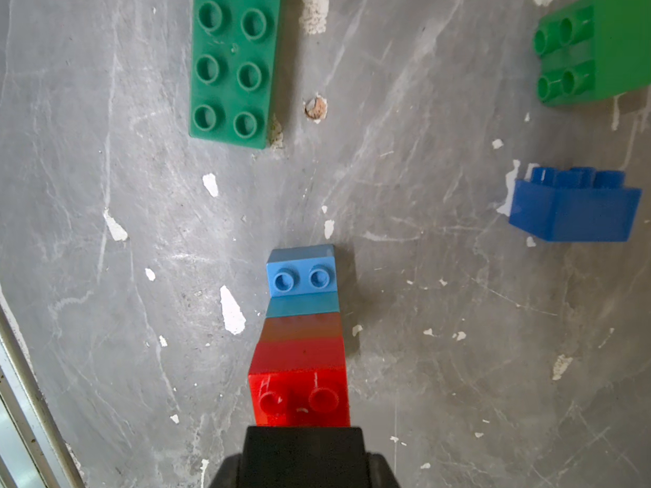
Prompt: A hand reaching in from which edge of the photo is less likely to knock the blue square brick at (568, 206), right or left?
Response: left

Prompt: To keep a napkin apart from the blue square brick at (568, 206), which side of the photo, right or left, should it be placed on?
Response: left

